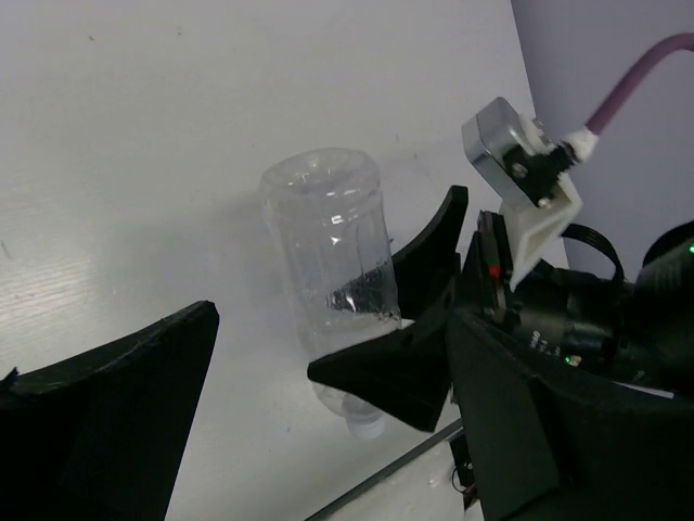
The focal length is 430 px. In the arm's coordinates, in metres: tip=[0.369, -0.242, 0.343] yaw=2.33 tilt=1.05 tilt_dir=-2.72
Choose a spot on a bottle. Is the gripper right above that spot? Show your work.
Bottle: at (355, 281)
Spot straight below the gripper: (184, 300)
Gap right in the image ≈ 0.061 m
Gap up in the image ≈ 0.014 m
Image right, in the arm's axes = (cos(yaw), sin(yaw)) = (cos(2.33), sin(2.33)) = (-0.688, 0.725)
Image up, in the arm's axes = (-sin(yaw), cos(yaw)) = (-0.725, -0.688)
Move = gap right · image right + gap up · image up = 0.061 · (-0.688, 0.725) + 0.014 · (-0.725, -0.688) = (-0.052, 0.035) m
Target = tip + move = (0.369, -0.242) + (-0.052, 0.035) = (0.317, -0.207) m
Distance to move = √((-0.052)² + 0.035²) = 0.063 m
Lined up (within 0.02 m)? 0.063 ≥ 0.02, so no
